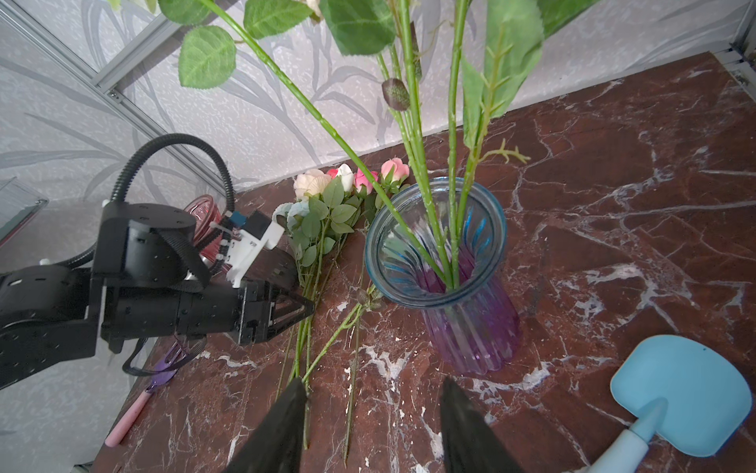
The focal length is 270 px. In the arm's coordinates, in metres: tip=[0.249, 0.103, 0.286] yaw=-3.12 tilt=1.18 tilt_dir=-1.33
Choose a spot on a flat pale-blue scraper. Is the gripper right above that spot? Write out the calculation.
Flat pale-blue scraper: at (679, 393)
Where the gripper would land: (484, 434)
Offset right in the image ≈ 0.174 m
Offset up in the image ≈ 0.023 m
Image right, in the arm's axes = (cos(yaw), sin(yaw)) = (cos(-3.12), sin(-3.12)) = (-1.000, -0.022)
Image up, in the arm's axes = (-sin(yaw), cos(yaw)) = (0.022, -1.000)
Move = offset right × image right + offset up × image up = 0.174 × (-1.000, -0.022) + 0.023 × (0.022, -1.000) = (-0.173, -0.027) m
Goal = tip + move = (0.249, 0.103) + (-0.173, -0.027) = (0.076, 0.076) m
Length of the move = √((-0.173)² + (-0.027)²) = 0.175 m
Lined up (within 0.02 m)? 0.175 ≥ 0.02, so no
